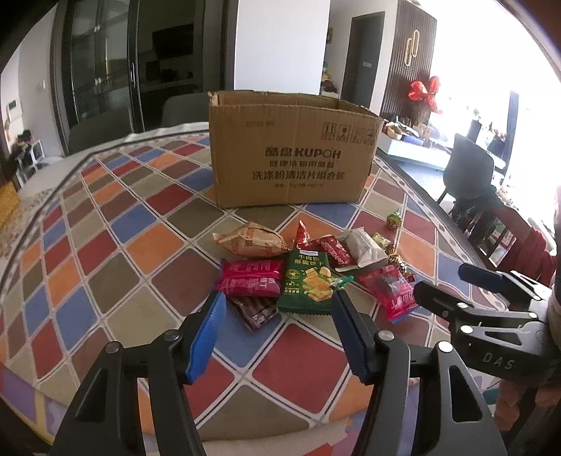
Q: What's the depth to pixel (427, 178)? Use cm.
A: 220 centimetres.
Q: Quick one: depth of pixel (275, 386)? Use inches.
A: 6 inches.
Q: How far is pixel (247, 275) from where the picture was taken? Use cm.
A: 20 centimetres.
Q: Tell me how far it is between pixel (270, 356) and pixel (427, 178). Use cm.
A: 294 centimetres.
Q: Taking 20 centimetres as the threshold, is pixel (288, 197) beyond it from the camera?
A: Yep.
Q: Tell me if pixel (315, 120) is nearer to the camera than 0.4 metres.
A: Yep.
